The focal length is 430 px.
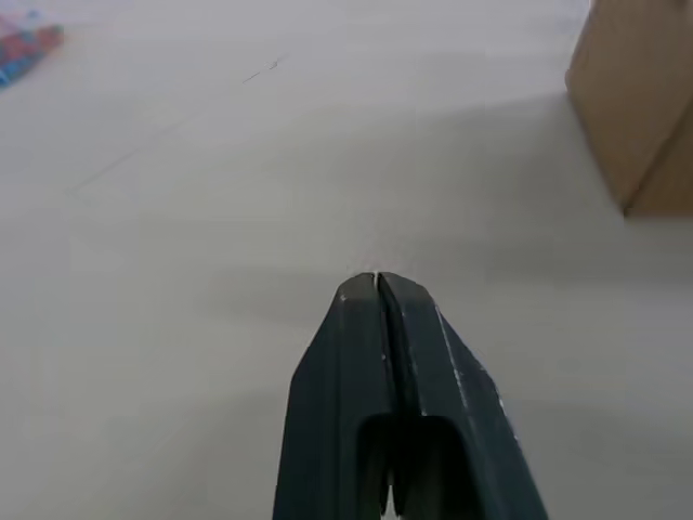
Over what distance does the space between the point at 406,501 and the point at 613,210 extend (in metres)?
0.136

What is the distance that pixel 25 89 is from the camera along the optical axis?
0.878ft

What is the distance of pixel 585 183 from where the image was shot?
16.5cm

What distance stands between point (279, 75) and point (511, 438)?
24.0 cm

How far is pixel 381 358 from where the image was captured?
0.065 metres

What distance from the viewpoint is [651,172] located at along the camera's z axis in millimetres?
146

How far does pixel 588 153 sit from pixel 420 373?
160 millimetres

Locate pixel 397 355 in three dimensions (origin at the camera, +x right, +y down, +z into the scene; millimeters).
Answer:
(8, 15, 67)

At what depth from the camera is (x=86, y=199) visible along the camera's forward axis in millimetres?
190

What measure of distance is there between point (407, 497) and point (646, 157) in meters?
0.144

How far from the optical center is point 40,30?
0.970ft

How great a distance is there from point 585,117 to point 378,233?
117 mm

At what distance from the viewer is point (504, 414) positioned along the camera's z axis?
2.37 inches

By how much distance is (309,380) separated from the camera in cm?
6.5

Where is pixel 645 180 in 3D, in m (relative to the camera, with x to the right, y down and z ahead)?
(0.104, -0.028, 0.147)

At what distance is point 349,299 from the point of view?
7.7 centimetres

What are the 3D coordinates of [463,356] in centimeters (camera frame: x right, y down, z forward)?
(1.8, 1.5, 6.5)
